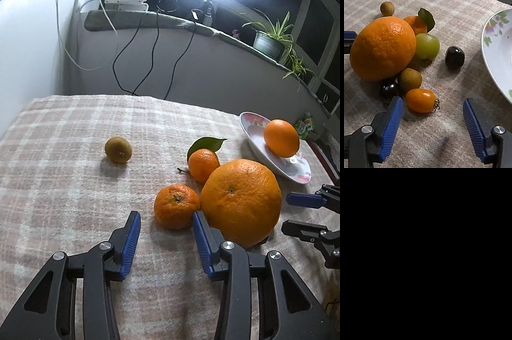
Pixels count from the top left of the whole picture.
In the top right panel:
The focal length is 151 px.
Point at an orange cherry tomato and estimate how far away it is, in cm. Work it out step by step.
Pixel: (420, 101)
Edges: (421, 88), (423, 114)
Apparent size = √((423 - 421)² + (114 - 88)²) = 26 px
Actual size ≈ 2.4 cm
Distance from the camera = focal length · actual size / apparent size = 151 · 2.4 / 26 = 13.9 cm
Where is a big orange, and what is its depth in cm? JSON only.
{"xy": [383, 48], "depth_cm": 12.3}
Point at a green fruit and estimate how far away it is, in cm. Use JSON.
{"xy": [427, 46], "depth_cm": 16.9}
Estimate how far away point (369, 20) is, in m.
0.255
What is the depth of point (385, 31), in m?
0.125
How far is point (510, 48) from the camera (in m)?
0.174
